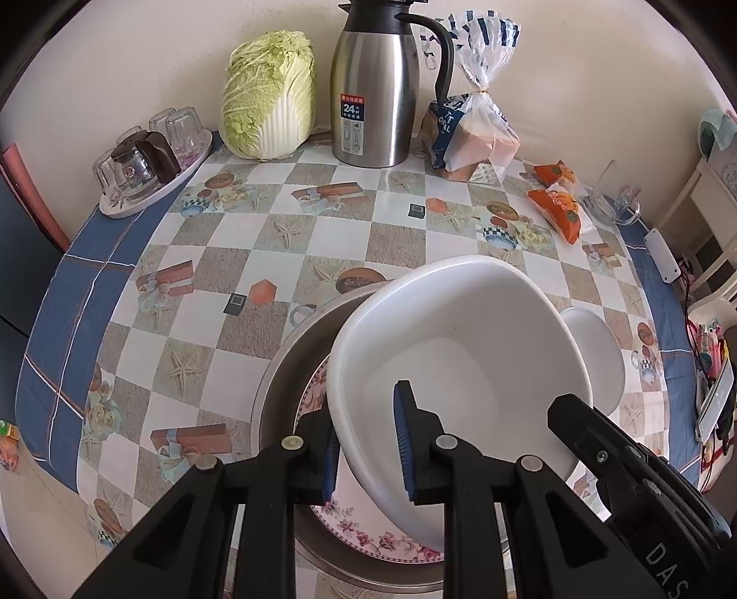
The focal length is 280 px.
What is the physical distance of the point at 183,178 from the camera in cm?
36.6

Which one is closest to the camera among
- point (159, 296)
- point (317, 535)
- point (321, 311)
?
point (317, 535)

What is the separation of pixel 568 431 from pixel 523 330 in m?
0.055

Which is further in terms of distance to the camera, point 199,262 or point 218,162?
point 218,162

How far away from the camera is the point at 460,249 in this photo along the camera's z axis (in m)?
0.320

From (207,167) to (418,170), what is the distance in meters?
0.358

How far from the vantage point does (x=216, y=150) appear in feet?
1.350

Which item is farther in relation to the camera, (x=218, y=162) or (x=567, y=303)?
(x=218, y=162)

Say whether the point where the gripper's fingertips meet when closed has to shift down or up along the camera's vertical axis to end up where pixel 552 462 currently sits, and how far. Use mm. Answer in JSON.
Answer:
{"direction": "down", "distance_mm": 33}

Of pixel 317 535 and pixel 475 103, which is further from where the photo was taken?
pixel 475 103

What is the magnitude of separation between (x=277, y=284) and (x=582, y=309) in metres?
0.321

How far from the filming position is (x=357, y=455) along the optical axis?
0.251 feet

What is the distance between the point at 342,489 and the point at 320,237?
0.261 meters

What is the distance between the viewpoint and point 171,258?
29.7 centimetres

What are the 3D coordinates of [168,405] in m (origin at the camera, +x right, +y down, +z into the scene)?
(-0.197, 0.088, 0.220)

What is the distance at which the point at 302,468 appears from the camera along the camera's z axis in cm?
7.2

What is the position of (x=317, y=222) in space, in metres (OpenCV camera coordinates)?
(-0.061, -0.114, 0.328)

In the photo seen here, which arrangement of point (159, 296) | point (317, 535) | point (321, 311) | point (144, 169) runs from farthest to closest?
point (144, 169) > point (159, 296) > point (321, 311) > point (317, 535)

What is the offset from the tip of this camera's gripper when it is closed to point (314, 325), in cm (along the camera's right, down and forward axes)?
(-3.7, -2.9, 6.8)

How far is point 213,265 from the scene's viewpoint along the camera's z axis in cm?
29.5

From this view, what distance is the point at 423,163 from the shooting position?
401 mm

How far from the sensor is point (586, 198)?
1.306ft

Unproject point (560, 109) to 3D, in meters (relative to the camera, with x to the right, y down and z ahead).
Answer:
(0.360, -0.386, 0.325)

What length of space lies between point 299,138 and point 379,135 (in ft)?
0.403

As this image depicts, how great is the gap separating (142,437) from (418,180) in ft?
1.563

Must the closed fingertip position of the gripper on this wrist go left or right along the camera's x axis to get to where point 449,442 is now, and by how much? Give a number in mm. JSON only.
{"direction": "right", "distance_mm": 25}

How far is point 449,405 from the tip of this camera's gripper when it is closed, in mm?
48
